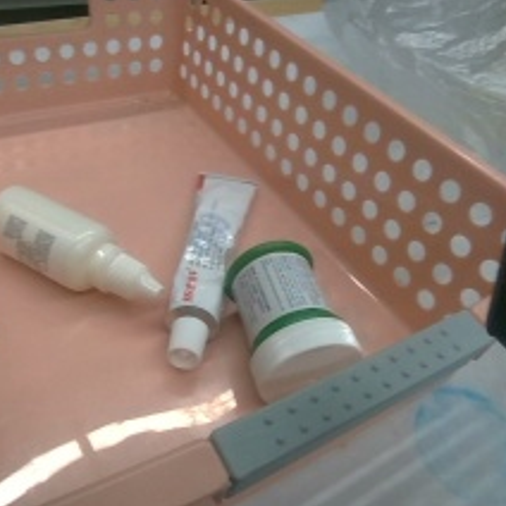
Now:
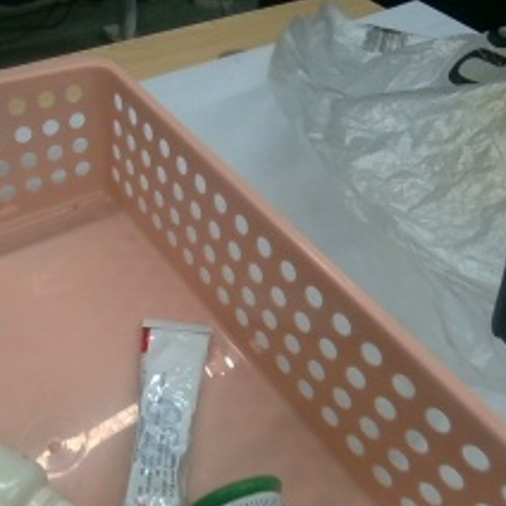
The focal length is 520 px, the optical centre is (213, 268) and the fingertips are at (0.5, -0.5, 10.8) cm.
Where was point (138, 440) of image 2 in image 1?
[191, 234]
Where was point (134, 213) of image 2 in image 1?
[197, 103]
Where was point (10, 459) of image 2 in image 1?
[86, 222]
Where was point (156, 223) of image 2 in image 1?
[216, 105]
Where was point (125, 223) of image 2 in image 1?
[187, 113]
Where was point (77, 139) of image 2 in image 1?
[154, 35]
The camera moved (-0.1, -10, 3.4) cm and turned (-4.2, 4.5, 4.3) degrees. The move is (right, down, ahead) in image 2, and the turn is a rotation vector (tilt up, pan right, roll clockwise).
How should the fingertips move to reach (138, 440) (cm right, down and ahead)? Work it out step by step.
Same point in image 1: (191, 234)
Lens distortion: small
Without the rotation = (191, 234) rotated by (4.2, -4.5, -4.3) degrees = (146, 198)
Shift in y = 198 - 440 = -242 px
Pixels from centre = 198 - 268 = -70 px
Depth = (focal length · move down - pixels from centre · move ahead) / shift = (520 · (-10) - (-70) · 3.4) / (-242) = (-5200 - (-238)) / (-242) = -4962 / (-242) = 20.5 cm
Right of the camera = (x - centre x) · depth / focal length = (138 - 213) · 20.5 / 520 = -3.0 cm
Down from the camera = (y - centre y) · depth / focal length = (440 - 268) · 20.5 / 520 = 6.8 cm
Offset = (right, down, depth) - fingertips = (-3.0, 6.8, 20.5) - (0.5, -0.5, 10.8) = (-3.5, 7.3, 9.7) cm
Between the fingers? no
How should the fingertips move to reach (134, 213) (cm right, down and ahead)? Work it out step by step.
Same point in image 1: (197, 103)
Lens distortion: small
Without the rotation = (197, 103) rotated by (4.2, -4.5, -4.3) degrees = (141, 62)
Shift in y = 62 - 213 = -151 px
Pixels from centre = 62 - 268 = -206 px
Depth = (focal length · move down - pixels from centre · move ahead) / shift = (520 · (-10) - (-206) · 3.4) / (-151) = (-5200 - (-700.4)) / (-151) = -4499.6 / (-151) = 29.8 cm
Right of the camera = (x - centre x) · depth / focal length = (134 - 213) · 29.8 / 520 = -4.5 cm
Down from the camera = (y - centre y) · depth / focal length = (213 - 268) · 29.8 / 520 = -3.2 cm
Offset = (right, down, depth) - fingertips = (-4.5, -3.2, 29.8) - (0.5, -0.5, 10.8) = (-5.0, -2.7, 19.0) cm
Between the fingers? no
